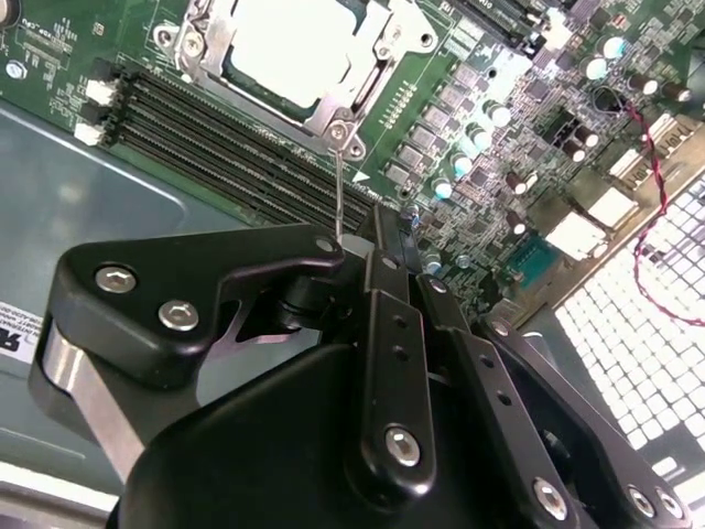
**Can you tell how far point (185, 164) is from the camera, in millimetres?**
209 mm

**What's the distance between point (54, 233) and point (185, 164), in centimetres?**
6.9 cm

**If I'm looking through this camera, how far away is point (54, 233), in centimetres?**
15.9 cm

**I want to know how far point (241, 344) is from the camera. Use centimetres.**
10.1 cm

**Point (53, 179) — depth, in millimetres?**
179 mm

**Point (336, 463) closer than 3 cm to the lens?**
No

